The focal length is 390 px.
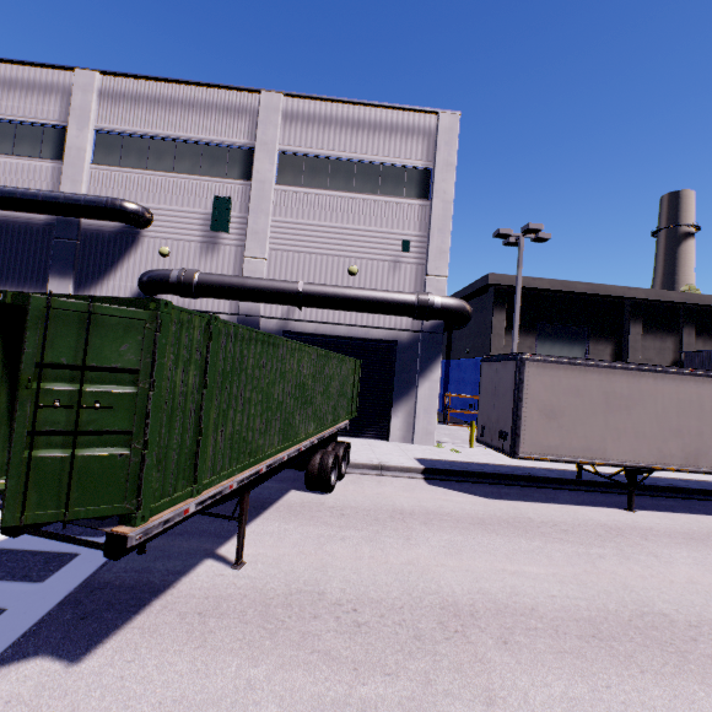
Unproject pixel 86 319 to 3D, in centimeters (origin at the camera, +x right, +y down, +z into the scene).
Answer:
(-238, -32, 338)

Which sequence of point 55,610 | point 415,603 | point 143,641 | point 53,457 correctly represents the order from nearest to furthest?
point 53,457 < point 143,641 < point 55,610 < point 415,603

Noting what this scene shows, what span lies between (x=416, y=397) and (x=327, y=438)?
6.23 meters

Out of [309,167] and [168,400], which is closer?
[168,400]

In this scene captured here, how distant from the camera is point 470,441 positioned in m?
17.5

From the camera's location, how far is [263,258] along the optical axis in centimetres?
1688

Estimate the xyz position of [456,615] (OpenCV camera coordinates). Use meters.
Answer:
(1.33, 3.47, 5.33)

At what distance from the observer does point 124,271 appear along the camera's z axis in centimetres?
1657

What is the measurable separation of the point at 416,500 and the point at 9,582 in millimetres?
8040

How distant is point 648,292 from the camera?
2857 centimetres

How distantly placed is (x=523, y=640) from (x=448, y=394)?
77.5ft

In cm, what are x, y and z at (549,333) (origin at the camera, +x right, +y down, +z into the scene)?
(1399, -167, 2902)

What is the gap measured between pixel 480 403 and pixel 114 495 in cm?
1142

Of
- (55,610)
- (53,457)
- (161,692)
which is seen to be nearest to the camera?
(53,457)

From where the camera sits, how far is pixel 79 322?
3349 millimetres

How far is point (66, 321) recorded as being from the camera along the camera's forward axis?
330 centimetres

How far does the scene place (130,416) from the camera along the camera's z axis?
3588mm

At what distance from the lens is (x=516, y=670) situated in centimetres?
442

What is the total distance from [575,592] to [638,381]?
7067 mm

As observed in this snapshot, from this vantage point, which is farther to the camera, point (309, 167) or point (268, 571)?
point (309, 167)

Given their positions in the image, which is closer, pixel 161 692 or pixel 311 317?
pixel 161 692

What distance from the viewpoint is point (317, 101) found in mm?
17542

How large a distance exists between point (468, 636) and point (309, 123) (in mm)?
19043
